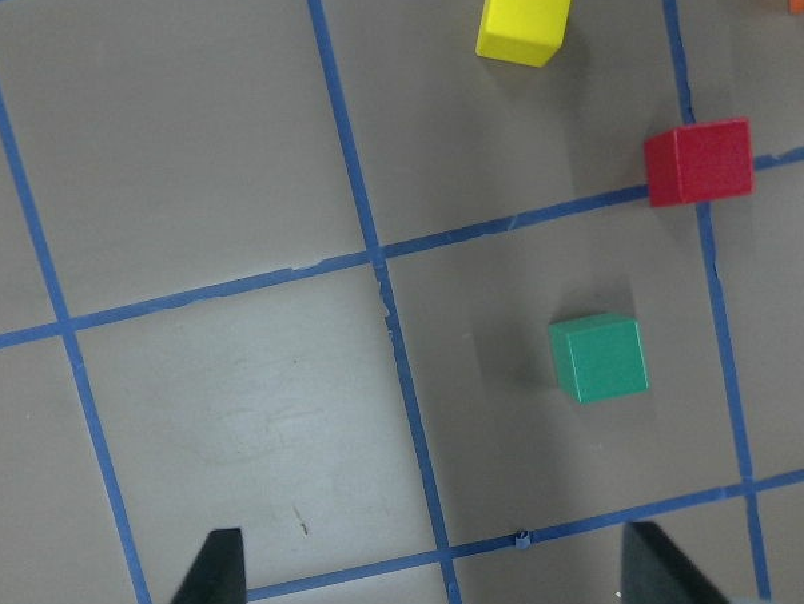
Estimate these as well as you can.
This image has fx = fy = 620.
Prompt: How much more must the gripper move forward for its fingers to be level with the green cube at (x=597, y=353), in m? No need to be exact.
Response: It's 0.26 metres.

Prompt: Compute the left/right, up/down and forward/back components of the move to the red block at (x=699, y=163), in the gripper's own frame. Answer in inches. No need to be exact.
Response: Move 8 inches to the right, 5 inches up and 10 inches forward.

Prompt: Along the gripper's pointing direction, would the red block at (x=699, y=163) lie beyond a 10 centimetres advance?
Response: Yep

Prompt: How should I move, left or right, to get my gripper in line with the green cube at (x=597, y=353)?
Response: For the green cube at (x=597, y=353), it's right.

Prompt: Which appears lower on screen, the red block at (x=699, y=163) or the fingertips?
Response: The fingertips are lower in the image.

